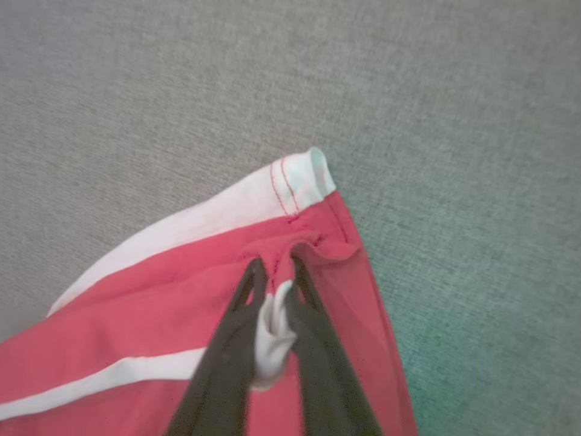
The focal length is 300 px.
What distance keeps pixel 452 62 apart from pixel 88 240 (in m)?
0.177

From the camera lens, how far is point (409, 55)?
10.5 centimetres

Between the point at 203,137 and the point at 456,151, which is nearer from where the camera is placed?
the point at 456,151

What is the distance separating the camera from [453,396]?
112 millimetres

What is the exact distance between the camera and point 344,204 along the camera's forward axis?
0.113 metres

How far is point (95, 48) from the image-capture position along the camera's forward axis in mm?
134

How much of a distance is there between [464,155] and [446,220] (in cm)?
2.2

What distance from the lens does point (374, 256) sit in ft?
0.371

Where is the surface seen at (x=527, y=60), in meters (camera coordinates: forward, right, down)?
(0.097, 0.073, -0.048)

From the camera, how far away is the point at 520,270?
102 millimetres

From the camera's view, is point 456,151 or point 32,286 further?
point 32,286

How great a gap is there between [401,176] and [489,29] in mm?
51

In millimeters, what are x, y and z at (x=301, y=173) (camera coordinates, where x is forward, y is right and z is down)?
(110, 4, -16)

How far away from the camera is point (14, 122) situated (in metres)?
0.152

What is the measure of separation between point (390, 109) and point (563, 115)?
0.051 metres

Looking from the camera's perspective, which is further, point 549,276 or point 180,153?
point 180,153

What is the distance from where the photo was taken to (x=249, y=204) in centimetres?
11.8

